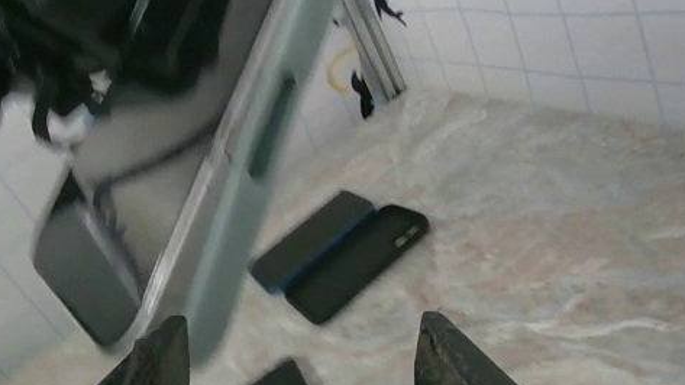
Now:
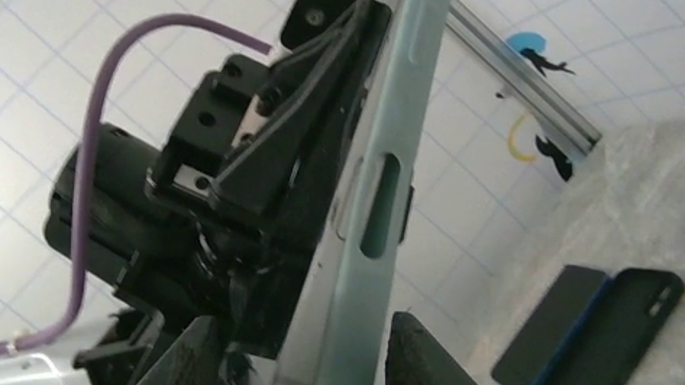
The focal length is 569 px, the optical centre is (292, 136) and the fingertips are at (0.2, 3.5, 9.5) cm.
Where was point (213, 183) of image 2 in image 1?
out of view
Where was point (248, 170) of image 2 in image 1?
out of view
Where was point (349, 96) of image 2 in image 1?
out of view
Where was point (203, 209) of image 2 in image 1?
[16, 9]
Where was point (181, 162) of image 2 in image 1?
out of view
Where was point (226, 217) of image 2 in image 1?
[44, 23]
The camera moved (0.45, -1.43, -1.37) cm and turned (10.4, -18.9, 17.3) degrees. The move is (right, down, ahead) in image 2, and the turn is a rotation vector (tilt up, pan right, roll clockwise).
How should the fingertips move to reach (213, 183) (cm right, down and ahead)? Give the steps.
Same point in image 1: out of view, so can't triangulate
Depth by eye ≈ 19.8 cm
Right of the camera = (x − centre x) × depth ÷ focal length = (213 − 292) × 19.8 ÷ 569 = -2.7 cm
Down from the camera = (y − centre y) × depth ÷ focal length = (183 − 136) × 19.8 ÷ 569 = 1.6 cm
From the fingertips = (right, down, depth) − fingertips = (-2.7, 1.6, 19.8) − (0.2, 3.5, 9.5) = (-2.9, -1.9, 10.3) cm
Between the fingers? no
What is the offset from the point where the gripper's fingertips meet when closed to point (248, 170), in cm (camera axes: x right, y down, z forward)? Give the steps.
Same point in image 1: out of view, so can't triangulate
Depth by eye ≈ 19.0 cm
Right of the camera = (x − centre x) × depth ÷ focal length = (248 − 292) × 19.0 ÷ 569 = -1.5 cm
Down from the camera = (y − centre y) × depth ÷ focal length = (170 − 136) × 19.0 ÷ 569 = 1.1 cm
From the fingertips = (right, down, depth) − fingertips = (-1.5, 1.1, 19.0) − (0.2, 3.5, 9.5) = (-1.7, -2.4, 9.5) cm
Between the fingers? no
